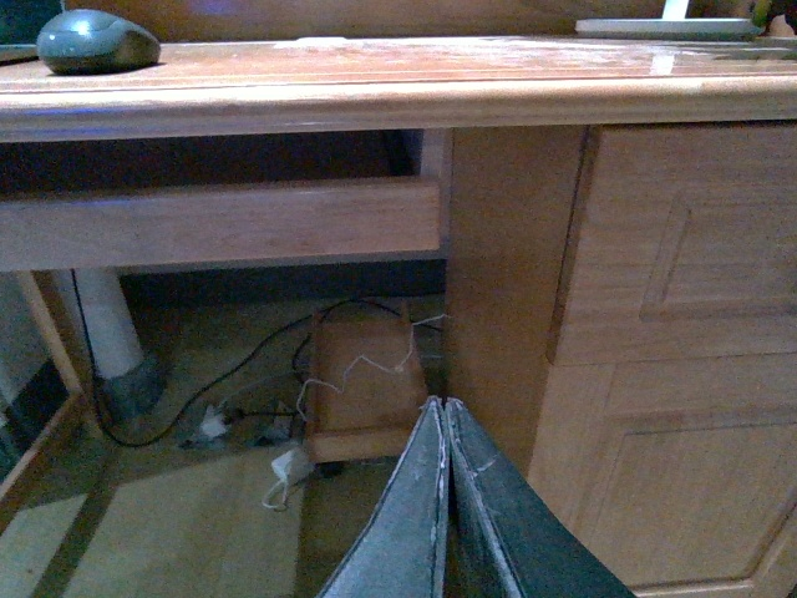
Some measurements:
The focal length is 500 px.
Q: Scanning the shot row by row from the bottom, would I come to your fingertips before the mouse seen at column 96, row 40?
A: yes
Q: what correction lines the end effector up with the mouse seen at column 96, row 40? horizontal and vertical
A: 8.7 inches left, 2.3 inches up
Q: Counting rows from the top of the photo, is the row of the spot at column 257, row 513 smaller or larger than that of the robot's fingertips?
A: larger
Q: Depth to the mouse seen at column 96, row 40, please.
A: 13.6 inches
